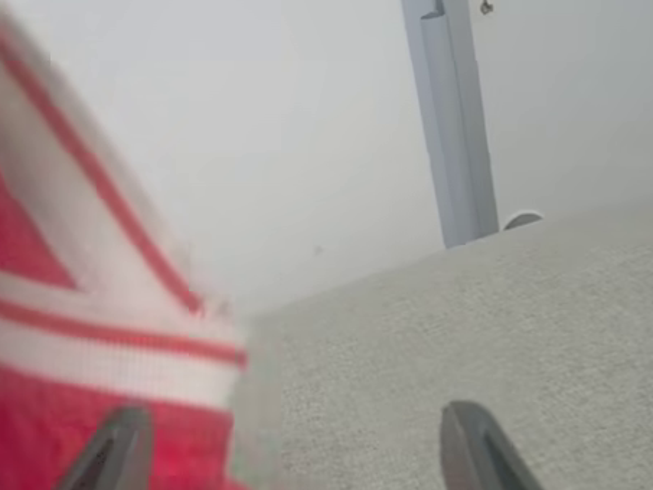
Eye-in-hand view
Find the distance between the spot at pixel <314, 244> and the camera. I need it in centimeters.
roughly 57.2 cm

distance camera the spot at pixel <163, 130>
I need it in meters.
roughly 0.510 m

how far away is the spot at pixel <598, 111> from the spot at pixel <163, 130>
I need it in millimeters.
roughly 392 mm

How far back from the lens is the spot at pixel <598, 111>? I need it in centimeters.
roughly 66.5 cm

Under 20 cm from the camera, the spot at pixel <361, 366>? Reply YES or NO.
NO

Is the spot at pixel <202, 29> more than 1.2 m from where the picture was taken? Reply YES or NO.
NO

